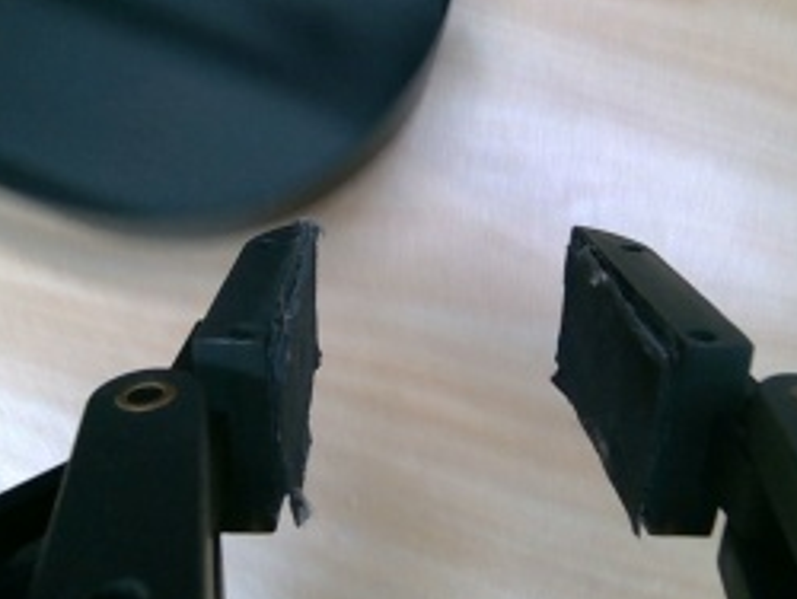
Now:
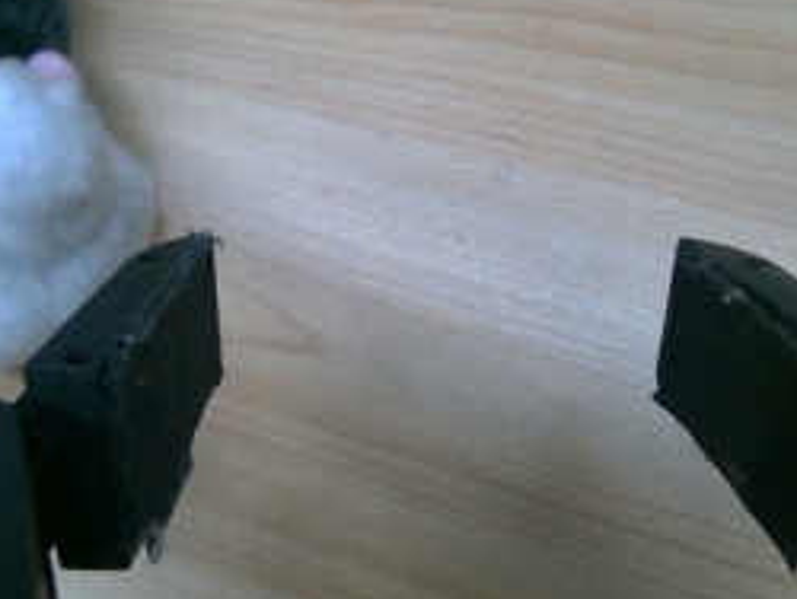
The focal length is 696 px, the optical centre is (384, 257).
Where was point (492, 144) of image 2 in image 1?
[334, 508]
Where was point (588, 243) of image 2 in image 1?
out of view
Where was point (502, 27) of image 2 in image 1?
[359, 385]
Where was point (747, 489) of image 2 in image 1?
on the gripper
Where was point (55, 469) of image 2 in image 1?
on the gripper
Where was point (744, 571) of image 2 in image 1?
out of view
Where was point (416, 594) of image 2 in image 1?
out of view
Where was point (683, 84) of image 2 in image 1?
[499, 461]
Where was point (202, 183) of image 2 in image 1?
hidden
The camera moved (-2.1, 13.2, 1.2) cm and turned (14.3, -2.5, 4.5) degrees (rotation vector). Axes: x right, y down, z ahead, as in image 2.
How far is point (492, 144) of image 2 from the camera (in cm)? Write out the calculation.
Same point in image 1: (334, 508)
Lens distortion: small
Without the rotation = (334, 508) rotated by (-14.3, 2.5, -4.5) degrees = (390, 730)
Parallax in y = 730 - 144 = 586 px
Pixels from centre = 730 - 257 = 473 px
Depth = (focal length * move down - pixels from centre * move ahead) / parallax = (696 * 13.2 - 473 * 1.2) / 586 = (9187.2 - 567.6) / 586 = 8619.6 / 586 = 14.7 cm
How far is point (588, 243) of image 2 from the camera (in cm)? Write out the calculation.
Same point in image 1: out of view, so can't triangulate
Depth by eye ~ 13.7 cm
